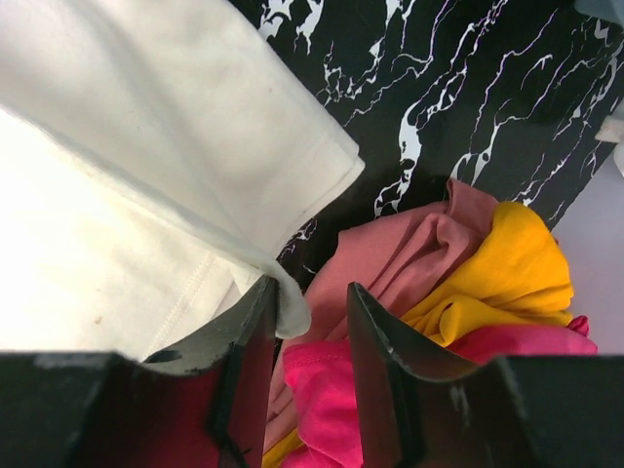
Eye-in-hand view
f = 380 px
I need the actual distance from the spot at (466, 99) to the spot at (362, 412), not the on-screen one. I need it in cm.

approx. 18.9cm

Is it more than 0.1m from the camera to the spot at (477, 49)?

yep

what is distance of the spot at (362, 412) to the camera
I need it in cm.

approx. 11.0cm

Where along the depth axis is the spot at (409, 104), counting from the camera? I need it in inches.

approx. 8.2in

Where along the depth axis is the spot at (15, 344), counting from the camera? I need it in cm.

approx. 17.5cm

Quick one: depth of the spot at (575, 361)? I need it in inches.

approx. 1.3in

